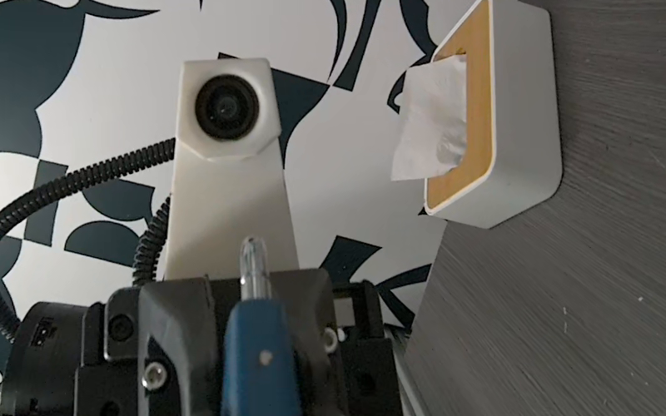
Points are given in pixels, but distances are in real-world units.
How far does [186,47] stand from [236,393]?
0.569 m

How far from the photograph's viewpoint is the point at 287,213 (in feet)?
0.661

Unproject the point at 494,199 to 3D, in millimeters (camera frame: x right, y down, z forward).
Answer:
(132, -10, 493)

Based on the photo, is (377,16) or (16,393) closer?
(16,393)

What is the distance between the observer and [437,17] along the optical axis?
0.650m

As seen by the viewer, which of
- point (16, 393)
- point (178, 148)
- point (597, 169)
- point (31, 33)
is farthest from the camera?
point (31, 33)

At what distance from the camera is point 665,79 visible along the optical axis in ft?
1.266

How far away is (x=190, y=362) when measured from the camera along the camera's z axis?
0.428 feet

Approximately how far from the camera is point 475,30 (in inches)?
20.57

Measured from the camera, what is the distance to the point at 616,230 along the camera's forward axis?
40.8 cm

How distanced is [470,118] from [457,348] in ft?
0.695

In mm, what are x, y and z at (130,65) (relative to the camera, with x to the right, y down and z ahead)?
(-231, -151, 594)

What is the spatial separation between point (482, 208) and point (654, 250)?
157 millimetres

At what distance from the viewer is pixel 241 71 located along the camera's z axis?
0.184m

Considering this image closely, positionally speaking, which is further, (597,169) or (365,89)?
(365,89)

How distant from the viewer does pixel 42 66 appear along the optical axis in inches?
22.60

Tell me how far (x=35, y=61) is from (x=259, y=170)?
503 mm

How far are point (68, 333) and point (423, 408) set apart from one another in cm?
44.5

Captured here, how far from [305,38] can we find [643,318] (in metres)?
0.412

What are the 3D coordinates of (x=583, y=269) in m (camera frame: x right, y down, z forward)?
(0.174, 0.037, 0.433)

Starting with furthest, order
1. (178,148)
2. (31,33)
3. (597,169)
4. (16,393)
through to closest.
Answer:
1. (31,33)
2. (597,169)
3. (16,393)
4. (178,148)

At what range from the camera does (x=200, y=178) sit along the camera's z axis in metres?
0.191
